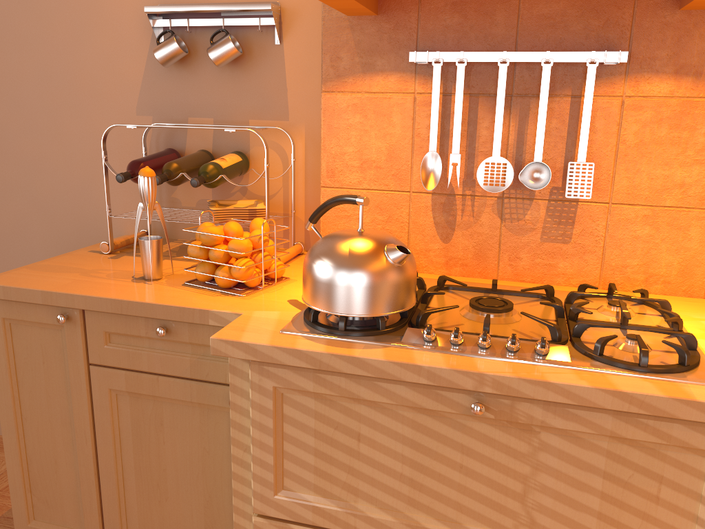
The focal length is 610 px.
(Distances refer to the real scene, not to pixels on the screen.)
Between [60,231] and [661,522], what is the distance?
2.00 meters

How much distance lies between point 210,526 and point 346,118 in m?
1.11

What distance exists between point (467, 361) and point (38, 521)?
134 cm

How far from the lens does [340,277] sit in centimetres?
118

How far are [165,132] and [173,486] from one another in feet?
3.55

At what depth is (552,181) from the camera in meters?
1.54

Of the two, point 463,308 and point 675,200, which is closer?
point 463,308

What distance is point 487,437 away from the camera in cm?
111

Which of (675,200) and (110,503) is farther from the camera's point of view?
(110,503)

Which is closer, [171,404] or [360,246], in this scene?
[360,246]

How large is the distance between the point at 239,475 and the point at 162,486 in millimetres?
364

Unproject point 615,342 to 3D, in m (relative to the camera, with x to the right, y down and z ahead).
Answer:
(0.51, 0.15, 1.18)

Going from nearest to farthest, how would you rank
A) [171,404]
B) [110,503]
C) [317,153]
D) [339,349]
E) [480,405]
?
[480,405] → [339,349] → [171,404] → [110,503] → [317,153]

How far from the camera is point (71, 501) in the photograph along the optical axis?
1.64 meters

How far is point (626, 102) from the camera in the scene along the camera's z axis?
4.76 ft

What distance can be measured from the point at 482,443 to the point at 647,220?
0.76 meters

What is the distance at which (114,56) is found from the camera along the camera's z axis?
195cm

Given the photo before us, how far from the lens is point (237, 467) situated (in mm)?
1290

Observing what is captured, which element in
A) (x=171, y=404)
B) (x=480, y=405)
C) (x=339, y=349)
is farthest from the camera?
(x=171, y=404)

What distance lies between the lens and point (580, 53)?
56.0 inches

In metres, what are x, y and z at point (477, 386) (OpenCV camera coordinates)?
(0.22, 0.21, 1.06)

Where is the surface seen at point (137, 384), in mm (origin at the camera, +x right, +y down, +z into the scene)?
(-519, 288, 1474)

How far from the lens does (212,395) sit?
56.0 inches
